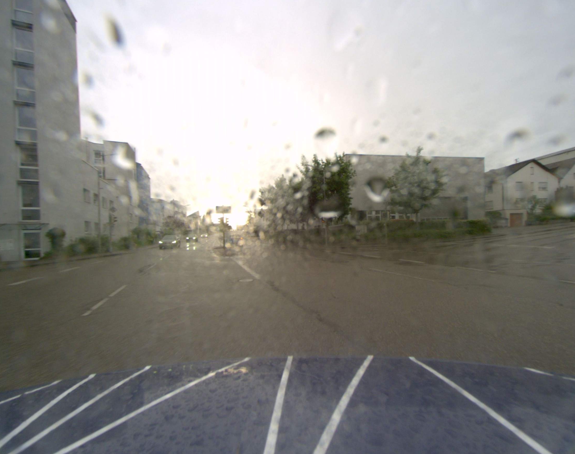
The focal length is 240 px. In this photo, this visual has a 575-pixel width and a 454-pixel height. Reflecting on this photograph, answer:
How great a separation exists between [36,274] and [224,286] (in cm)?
982

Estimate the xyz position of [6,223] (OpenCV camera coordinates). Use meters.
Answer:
(-19.16, -0.21, 16.51)

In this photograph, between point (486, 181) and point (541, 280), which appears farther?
point (486, 181)

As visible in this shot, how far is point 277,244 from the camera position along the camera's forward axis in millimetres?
33533

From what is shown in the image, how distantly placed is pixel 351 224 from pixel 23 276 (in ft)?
93.8

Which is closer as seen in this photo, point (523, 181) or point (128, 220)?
point (128, 220)

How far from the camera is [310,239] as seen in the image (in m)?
30.0

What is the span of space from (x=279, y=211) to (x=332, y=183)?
1110cm

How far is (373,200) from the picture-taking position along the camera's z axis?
33.7 meters

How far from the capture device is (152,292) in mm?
6841

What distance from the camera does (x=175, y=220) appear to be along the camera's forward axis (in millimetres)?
75784

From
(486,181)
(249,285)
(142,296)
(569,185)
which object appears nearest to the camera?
(142,296)

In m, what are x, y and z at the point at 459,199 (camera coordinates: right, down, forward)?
(26.43, -4.15, 36.10)

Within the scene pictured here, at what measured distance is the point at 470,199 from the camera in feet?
118

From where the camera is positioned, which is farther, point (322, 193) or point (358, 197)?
point (358, 197)

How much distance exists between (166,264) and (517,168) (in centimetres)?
5594

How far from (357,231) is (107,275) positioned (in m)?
22.0

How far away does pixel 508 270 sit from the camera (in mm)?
9549

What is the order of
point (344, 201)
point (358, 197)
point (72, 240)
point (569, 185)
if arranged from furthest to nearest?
point (569, 185)
point (358, 197)
point (344, 201)
point (72, 240)

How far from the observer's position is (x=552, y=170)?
162 ft

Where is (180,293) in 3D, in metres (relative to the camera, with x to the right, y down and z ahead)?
(-3.01, 1.89, 6.65)

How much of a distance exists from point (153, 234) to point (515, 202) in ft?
190

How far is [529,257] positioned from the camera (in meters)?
12.3
